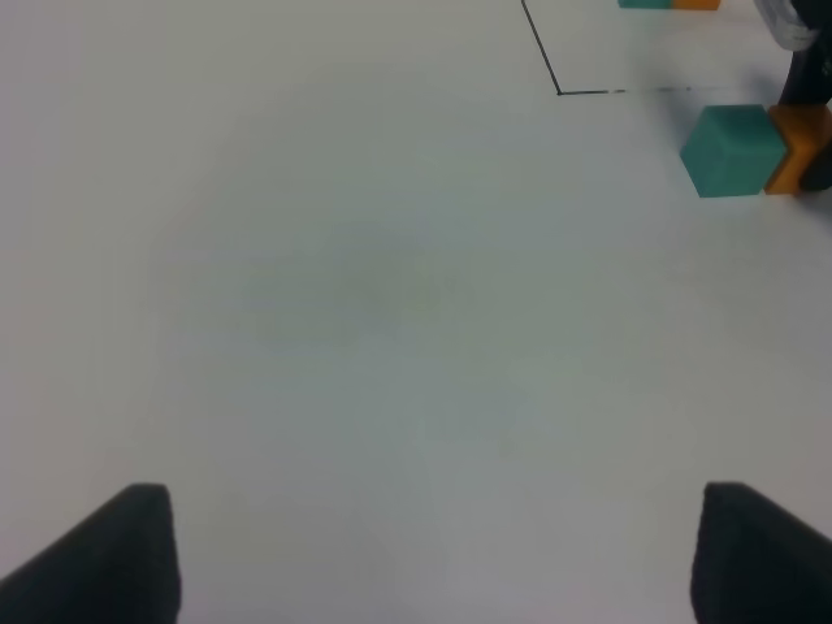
gap between jaw tips and the teal block at (735, 148)? Report lengths in cm. A rough figure will do. Answer in JSON.
=> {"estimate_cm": 41}
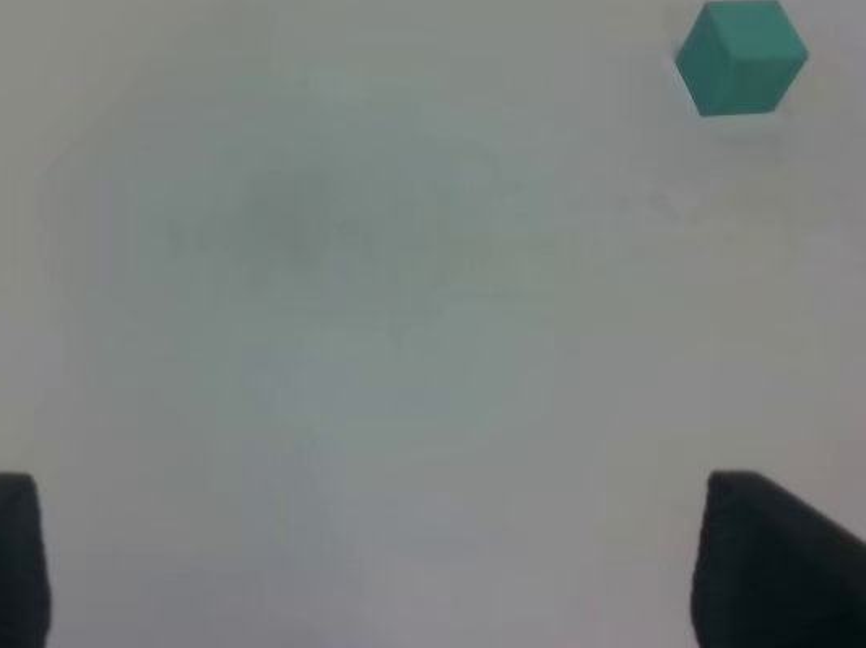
gap between jaw tips and the teal cube at (741, 56)? Report lengths in cm. A rough figure will do. Answer in JSON.
=> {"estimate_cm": 41}
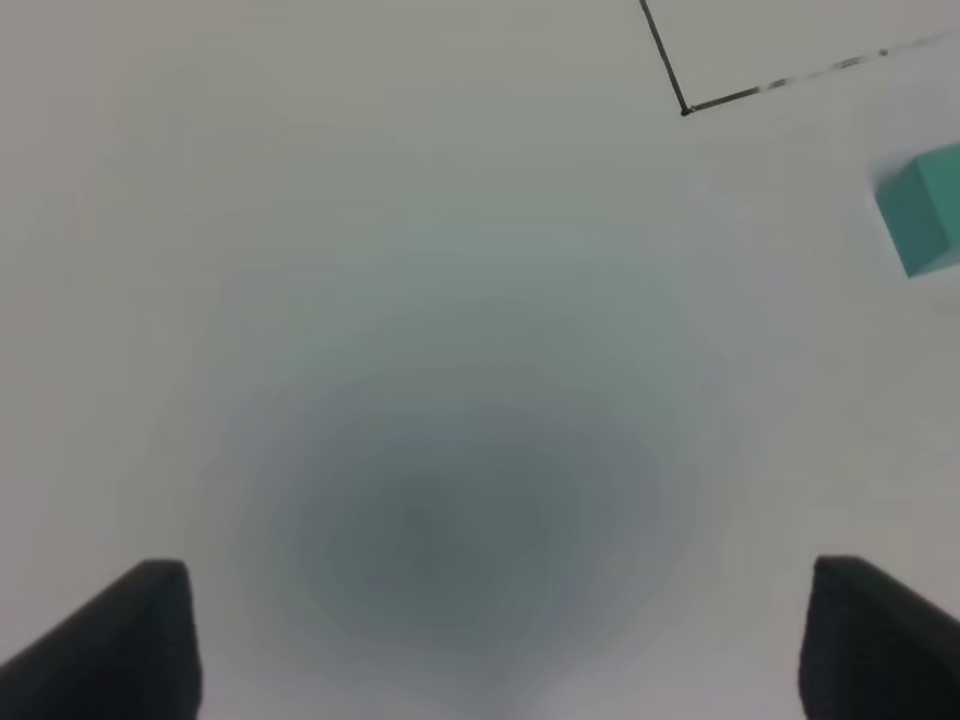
gap between jaw tips and the teal cube? Report lengths in cm. A rough figure will do. Answer in JSON.
=> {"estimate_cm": 32}
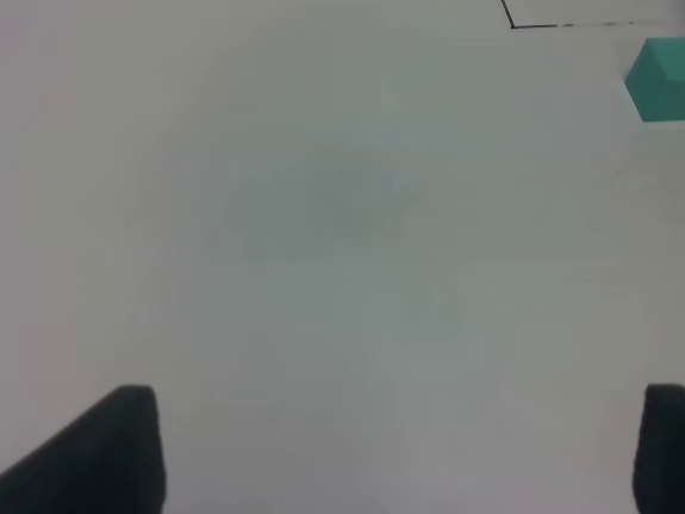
gap between jaw tips and the teal cube at (673, 79)? Report lengths in cm. A rough figure will do. Answer in JSON.
=> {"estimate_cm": 41}
